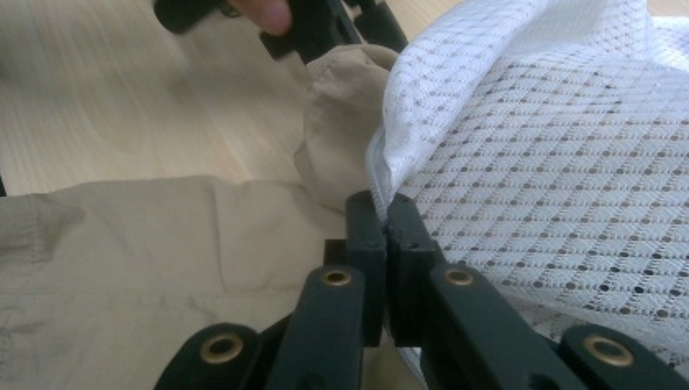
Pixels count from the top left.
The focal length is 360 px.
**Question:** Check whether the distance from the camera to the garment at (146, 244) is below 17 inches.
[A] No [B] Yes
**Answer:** B

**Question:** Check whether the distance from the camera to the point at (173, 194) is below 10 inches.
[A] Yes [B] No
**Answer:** A

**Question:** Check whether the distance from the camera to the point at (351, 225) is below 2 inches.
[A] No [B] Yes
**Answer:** A

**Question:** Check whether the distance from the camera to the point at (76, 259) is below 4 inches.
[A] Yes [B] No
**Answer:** B

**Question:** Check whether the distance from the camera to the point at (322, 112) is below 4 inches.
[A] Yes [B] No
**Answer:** B

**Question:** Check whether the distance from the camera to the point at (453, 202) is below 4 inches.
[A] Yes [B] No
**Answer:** B

